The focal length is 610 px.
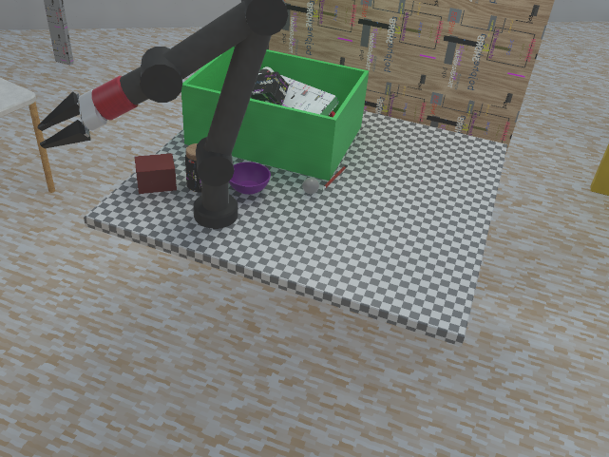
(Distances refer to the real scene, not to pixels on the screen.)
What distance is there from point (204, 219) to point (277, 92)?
0.436 meters

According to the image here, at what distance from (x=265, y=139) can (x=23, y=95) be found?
1.363 meters

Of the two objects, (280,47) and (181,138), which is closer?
(181,138)

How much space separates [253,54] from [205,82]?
1.682 feet

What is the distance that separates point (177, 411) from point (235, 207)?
82.3 cm

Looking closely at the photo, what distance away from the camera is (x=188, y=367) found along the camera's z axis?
1.991 m

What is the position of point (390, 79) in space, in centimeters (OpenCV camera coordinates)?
(26.9, -46.5, 189.6)

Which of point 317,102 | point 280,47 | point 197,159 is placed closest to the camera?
point 197,159

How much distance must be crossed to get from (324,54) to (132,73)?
0.942 meters

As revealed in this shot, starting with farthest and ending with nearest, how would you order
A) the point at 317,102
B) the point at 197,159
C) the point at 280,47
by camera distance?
the point at 280,47
the point at 317,102
the point at 197,159

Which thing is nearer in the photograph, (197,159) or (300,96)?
(197,159)

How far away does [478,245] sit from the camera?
4.443 ft

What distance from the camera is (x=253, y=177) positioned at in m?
1.484

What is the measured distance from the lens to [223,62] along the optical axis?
167.4 cm

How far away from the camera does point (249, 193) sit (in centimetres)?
142.2

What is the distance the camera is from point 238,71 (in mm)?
1139

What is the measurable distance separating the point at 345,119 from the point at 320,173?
14.6cm

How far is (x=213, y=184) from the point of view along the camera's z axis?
1270 mm

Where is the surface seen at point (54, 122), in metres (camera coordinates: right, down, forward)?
(-0.482, -0.206, 1.178)

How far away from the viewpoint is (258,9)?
105.7 centimetres

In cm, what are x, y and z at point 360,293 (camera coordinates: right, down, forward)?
(11.1, 12.8, 121.4)

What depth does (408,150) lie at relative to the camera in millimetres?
1651
